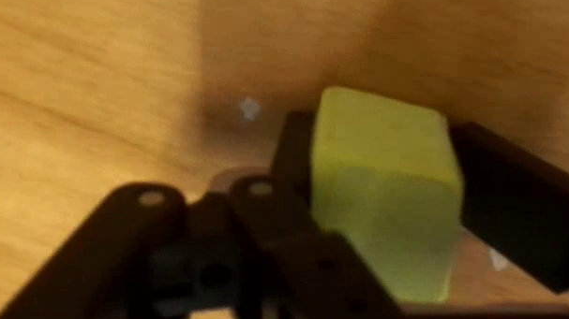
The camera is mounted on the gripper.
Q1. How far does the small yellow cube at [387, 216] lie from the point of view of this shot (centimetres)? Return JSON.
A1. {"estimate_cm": 13.6}

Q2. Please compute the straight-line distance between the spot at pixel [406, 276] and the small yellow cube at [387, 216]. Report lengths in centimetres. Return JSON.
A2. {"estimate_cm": 1.4}

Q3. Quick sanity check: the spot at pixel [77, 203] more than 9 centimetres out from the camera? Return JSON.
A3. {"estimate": true}

